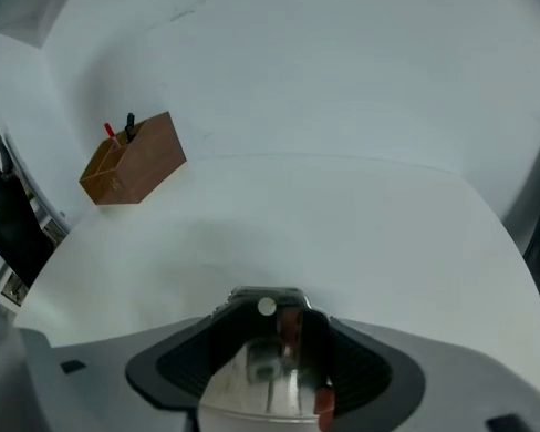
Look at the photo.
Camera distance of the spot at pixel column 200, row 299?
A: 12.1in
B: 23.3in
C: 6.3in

C

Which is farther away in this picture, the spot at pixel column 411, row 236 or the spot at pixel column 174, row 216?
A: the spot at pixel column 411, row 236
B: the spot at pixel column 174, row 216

B

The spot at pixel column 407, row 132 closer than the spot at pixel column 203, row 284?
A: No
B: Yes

A

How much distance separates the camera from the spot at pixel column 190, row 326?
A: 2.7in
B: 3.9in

A

